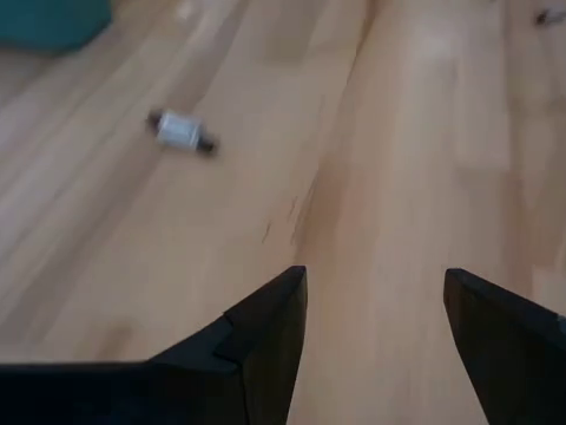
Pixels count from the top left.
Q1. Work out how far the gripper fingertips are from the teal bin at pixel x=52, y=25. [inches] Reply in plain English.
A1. Right now, the teal bin is 14.6in from the gripper tips.

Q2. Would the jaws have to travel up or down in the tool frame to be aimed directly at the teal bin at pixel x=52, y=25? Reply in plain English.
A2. In the end effector's frame, pointing straight at the teal bin at pixel x=52, y=25 requires the gripper to move up.

